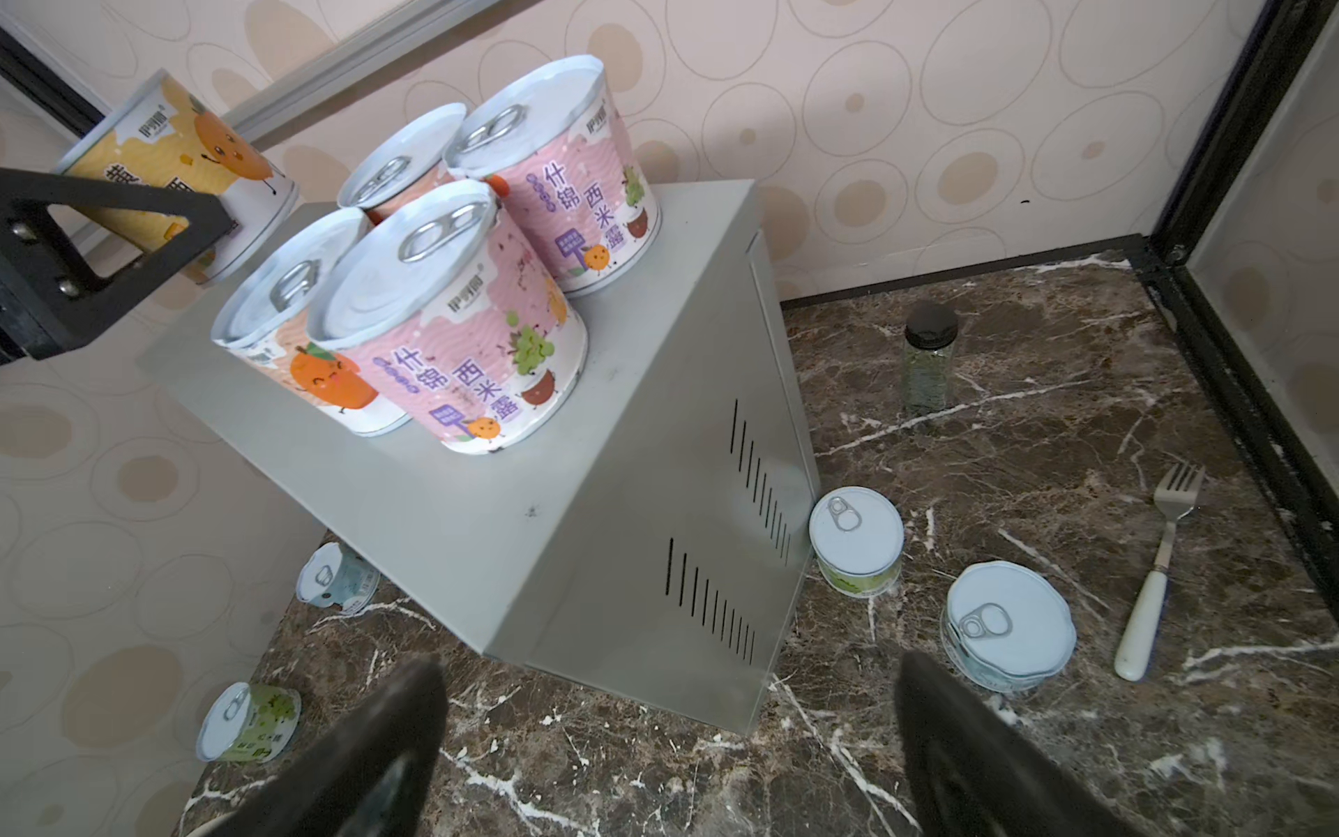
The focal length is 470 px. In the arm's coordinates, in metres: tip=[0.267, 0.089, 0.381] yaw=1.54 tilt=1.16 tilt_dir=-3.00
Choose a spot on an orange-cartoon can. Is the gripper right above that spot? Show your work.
Orange-cartoon can: at (160, 144)
Where the gripper would land: (840, 772)
Error right in the picture ≈ -0.204 m
Error up in the picture ≈ 0.201 m
Picture right, in the arm's axes = (cos(yaw), sin(yaw)) = (cos(1.54), sin(1.54)) = (0.031, 1.000)
Picture up, in the arm's axes = (-sin(yaw), cos(yaw)) = (-1.000, 0.031)
Move = error right × picture right + error up × picture up = -0.204 × (0.031, 1.000) + 0.201 × (-1.000, 0.031) = (-0.207, -0.198) m
Goal = tip + move = (0.267, 0.089) + (-0.207, -0.198) = (0.060, -0.109) m
Distance to move = √((-0.207)² + (-0.198)²) = 0.286 m
Lined up (within 0.02 m)? 0.286 ≥ 0.02, so no
